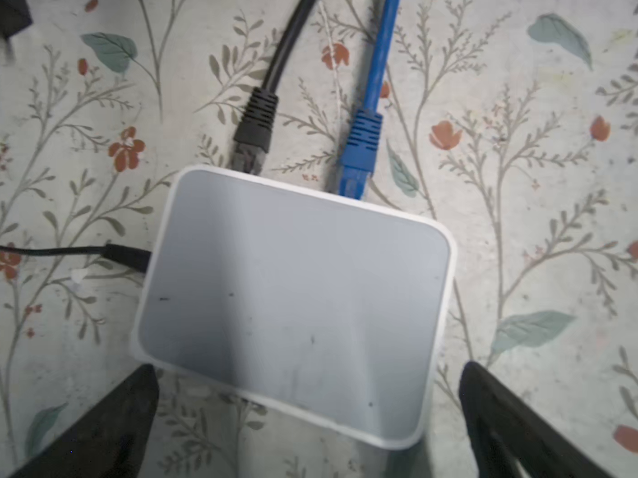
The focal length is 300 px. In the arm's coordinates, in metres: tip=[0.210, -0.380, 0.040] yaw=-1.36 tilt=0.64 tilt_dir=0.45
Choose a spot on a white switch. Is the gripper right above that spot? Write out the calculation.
White switch: pixel (297, 302)
Going straight down, the gripper lands at: (308, 376)
Offset right in the picture ≈ -0.003 m
Offset up in the picture ≈ 0.022 m
Picture right, in the arm's axes = (cos(yaw), sin(yaw)) = (cos(-1.36), sin(-1.36)) = (0.209, -0.978)
Picture up, in the arm's axes = (-sin(yaw), cos(yaw)) = (0.978, 0.209)
Move = offset right × picture right + offset up × picture up = -0.003 × (0.209, -0.978) + 0.022 × (0.978, 0.209) = (0.021, 0.008) m
Goal = tip + move = (0.210, -0.380) + (0.021, 0.008) = (0.231, -0.372) m
Distance to move = √(0.021² + 0.008²) = 0.022 m
Lined up (within 0.02 m)? 0.022 ≥ 0.02, so no
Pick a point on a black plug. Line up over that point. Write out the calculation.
Black plug: pixel (254, 138)
Going straight down, the gripper lands at: (308, 376)
Offset right in the picture ≈ -0.021 m
Offset up in the picture ≈ 0.079 m
Picture right, in the arm's axes = (cos(yaw), sin(yaw)) = (cos(-1.36), sin(-1.36)) = (0.209, -0.978)
Picture up, in the arm's axes = (-sin(yaw), cos(yaw)) = (0.978, 0.209)
Move = offset right × picture right + offset up × picture up = -0.021 × (0.209, -0.978) + 0.079 × (0.978, 0.209) = (0.073, 0.037) m
Goal = tip + move = (0.210, -0.380) + (0.073, 0.037) = (0.283, -0.343) m
Distance to move = √(0.073² + 0.037²) = 0.082 m
Lined up already (within 0.02 m)? 0.082 ≥ 0.02, so no
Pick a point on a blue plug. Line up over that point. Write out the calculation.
Blue plug: pixel (360, 152)
Going straight down, the gripper lands at: (308, 376)
Offset right in the picture ≈ 0.019 m
Offset up in the picture ≈ 0.072 m
Picture right, in the arm's axes = (cos(yaw), sin(yaw)) = (cos(-1.36), sin(-1.36)) = (0.209, -0.978)
Picture up, in the arm's axes = (-sin(yaw), cos(yaw)) = (0.978, 0.209)
Move = offset right × picture right + offset up × picture up = 0.019 × (0.209, -0.978) + 0.072 × (0.978, 0.209) = (0.074, -0.004) m
Goal = tip + move = (0.210, -0.380) + (0.074, -0.004) = (0.284, -0.384) m
Distance to move = √(0.074² + (-0.004)²) = 0.074 m
Lined up already (within 0.02 m)? 0.074 ≥ 0.02, so no
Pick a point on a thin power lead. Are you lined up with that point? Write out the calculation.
Thin power lead: pixel (15, 248)
Going straight down, the gripper lands at: (308, 376)
Offset right in the picture ≈ -0.144 m
Offset up in the picture ≈ 0.040 m
Picture right, in the arm's axes = (cos(yaw), sin(yaw)) = (cos(-1.36), sin(-1.36)) = (0.209, -0.978)
Picture up, in the arm's axes = (-sin(yaw), cos(yaw)) = (0.978, 0.209)
Move = offset right × picture right + offset up × picture up = -0.144 × (0.209, -0.978) + 0.040 × (0.978, 0.209) = (0.009, 0.149) m
Goal = tip + move = (0.210, -0.380) + (0.009, 0.149) = (0.219, -0.231) m
Distance to move = √(0.009² + 0.149²) = 0.149 m
Lined up (within 0.02 m)? 0.149 ≥ 0.02, so no
